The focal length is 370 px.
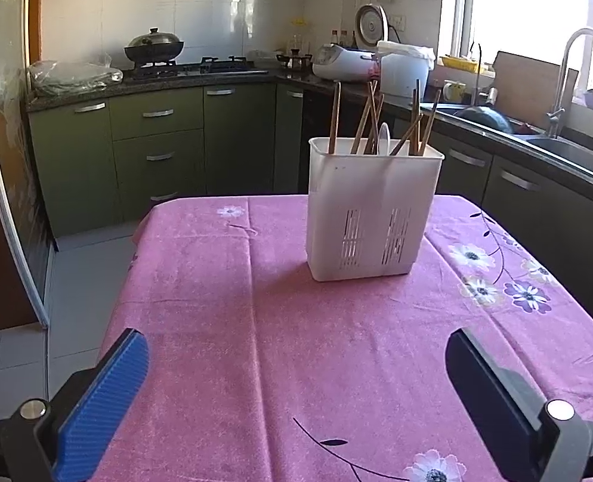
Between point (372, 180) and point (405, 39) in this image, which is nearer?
point (372, 180)

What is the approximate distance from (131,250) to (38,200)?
0.557 m

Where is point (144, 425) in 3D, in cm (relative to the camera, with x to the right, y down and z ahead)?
(-12.2, 14.8, 24.9)

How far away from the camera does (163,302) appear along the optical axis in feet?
1.250

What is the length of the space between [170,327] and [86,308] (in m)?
1.245

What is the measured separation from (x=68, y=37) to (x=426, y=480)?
233.8cm

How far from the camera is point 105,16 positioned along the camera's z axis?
63.23 inches

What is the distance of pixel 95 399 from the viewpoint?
7.7cm

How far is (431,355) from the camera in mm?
333

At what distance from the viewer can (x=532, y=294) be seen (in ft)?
1.363

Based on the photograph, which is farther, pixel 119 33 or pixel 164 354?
pixel 119 33

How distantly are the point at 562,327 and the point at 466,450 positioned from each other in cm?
23.5

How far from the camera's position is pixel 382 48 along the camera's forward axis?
1.297m

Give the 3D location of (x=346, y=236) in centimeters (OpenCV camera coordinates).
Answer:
(5.5, -0.5, 39.9)

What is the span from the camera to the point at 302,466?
0.769ft

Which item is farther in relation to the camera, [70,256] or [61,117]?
[70,256]

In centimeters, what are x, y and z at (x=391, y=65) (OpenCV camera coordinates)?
(37.4, -69.1, 129.7)

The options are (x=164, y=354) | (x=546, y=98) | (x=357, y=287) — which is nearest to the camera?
(x=164, y=354)

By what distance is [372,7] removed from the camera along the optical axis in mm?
1470

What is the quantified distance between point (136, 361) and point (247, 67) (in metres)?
2.139

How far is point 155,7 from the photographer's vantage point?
5.676ft

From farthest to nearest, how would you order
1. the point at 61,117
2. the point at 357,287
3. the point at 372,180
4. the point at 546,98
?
the point at 61,117
the point at 546,98
the point at 357,287
the point at 372,180

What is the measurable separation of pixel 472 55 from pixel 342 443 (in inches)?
70.35
